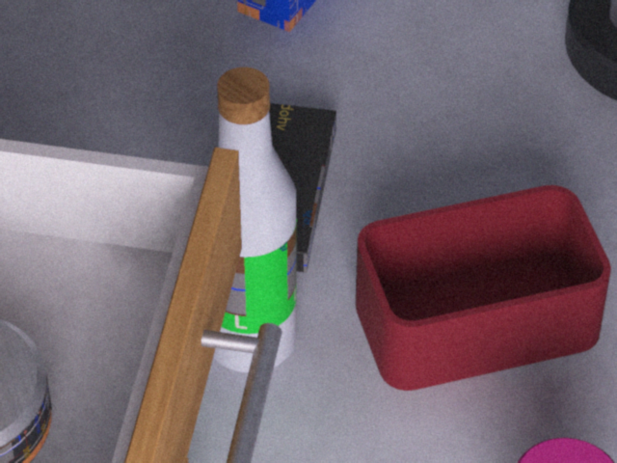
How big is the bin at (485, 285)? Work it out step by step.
Actual size ~ 16.8 cm
Edge pixels: (356, 314), (608, 258)
Size in pixels = sqrt((608 - 356)**2 + (314 - 258)**2) = 258 px
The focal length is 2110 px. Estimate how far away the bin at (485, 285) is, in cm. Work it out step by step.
Depth = focal length * actual size / size in pixels = 2110 * 16.8 / 258 = 137.4 cm
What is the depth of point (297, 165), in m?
1.451
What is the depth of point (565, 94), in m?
1.525
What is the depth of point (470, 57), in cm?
155.0
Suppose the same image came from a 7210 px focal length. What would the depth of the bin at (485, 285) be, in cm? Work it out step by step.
Depth = focal length * actual size / size in pixels = 7210 * 16.8 / 258 = 469.5 cm
